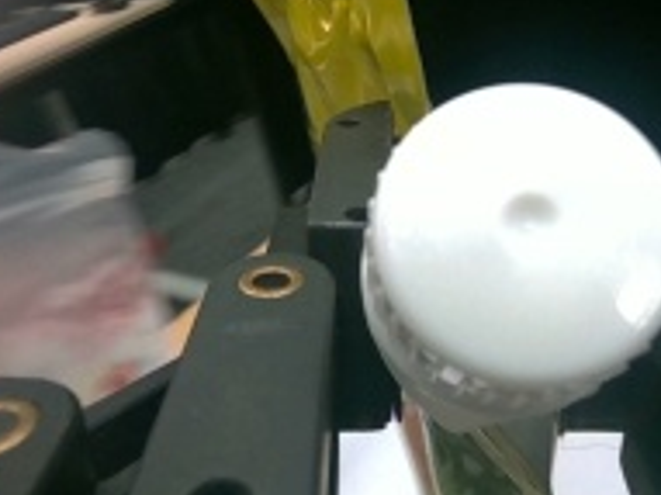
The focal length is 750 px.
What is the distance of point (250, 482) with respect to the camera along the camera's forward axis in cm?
5.6

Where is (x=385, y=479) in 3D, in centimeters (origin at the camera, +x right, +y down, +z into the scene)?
(3.2, 13.0, 43.1)

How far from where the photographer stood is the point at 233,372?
0.067 meters

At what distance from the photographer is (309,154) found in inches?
72.62

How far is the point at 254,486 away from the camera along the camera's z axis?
2.18 inches

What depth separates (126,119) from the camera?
2.553 meters

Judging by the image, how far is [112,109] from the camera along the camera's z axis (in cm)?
250.2

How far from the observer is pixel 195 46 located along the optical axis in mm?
2714

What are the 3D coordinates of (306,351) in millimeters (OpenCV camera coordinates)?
(-2, 9, 69)

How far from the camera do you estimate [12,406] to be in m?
0.065

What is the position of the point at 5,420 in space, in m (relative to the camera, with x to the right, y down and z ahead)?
(-0.026, 0.014, 0.064)

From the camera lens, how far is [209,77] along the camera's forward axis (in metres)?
2.778
